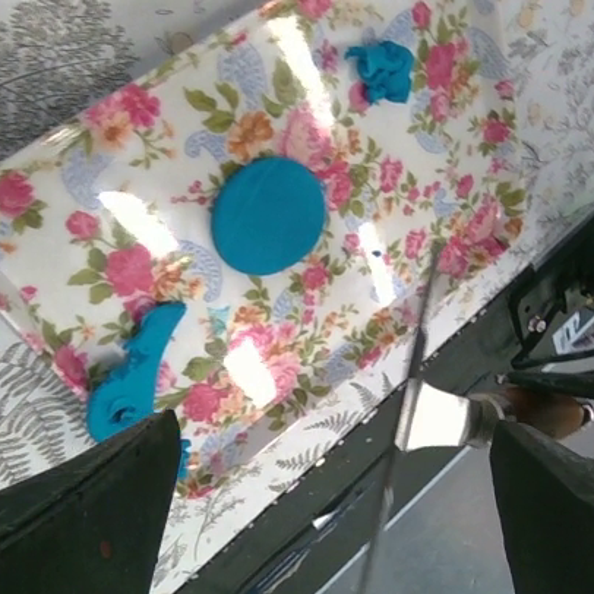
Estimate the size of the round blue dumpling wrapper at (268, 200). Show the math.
Real size ≈ 6.0 cm
Opposite edges: (268, 157), (268, 274)
Size in pixels = 274 − 157 = 117 px
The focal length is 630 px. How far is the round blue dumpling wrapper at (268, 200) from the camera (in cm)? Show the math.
Depth = focal length × real size / size in pixels = 630 × 6.0 / 117 = 32.3 cm
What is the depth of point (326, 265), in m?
0.364
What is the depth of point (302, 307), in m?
0.368
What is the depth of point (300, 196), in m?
0.327
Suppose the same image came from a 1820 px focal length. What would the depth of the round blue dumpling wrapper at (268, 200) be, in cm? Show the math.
Depth = focal length × real size / size in pixels = 1820 × 6.0 / 117 = 93.3 cm
